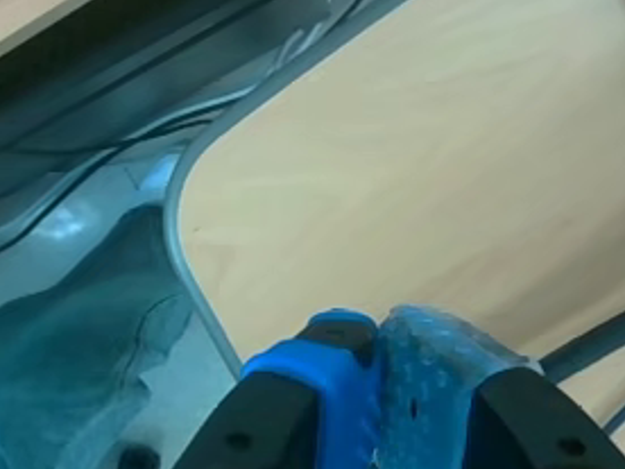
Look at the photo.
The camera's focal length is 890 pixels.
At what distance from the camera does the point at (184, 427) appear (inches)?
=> 47.3 in
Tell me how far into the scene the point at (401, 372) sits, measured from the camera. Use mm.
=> 122 mm
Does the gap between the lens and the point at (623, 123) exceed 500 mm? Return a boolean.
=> false
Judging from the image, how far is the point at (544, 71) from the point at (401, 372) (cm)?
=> 31.7 cm
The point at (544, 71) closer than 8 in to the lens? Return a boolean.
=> false
